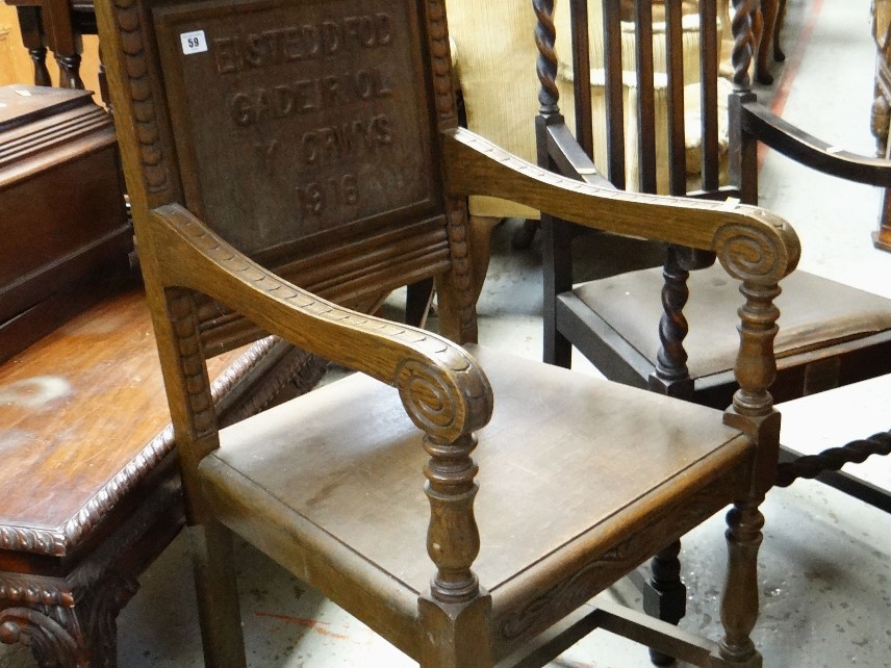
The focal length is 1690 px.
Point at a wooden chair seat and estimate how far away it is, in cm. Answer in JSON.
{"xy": [397, 517], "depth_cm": 177.1}
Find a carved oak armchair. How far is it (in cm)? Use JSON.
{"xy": [689, 288], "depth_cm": 233.2}
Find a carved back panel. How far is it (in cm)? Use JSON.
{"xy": [277, 44], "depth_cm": 183.7}
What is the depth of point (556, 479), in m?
1.821
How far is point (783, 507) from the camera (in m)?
2.563
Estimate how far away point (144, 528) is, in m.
1.888
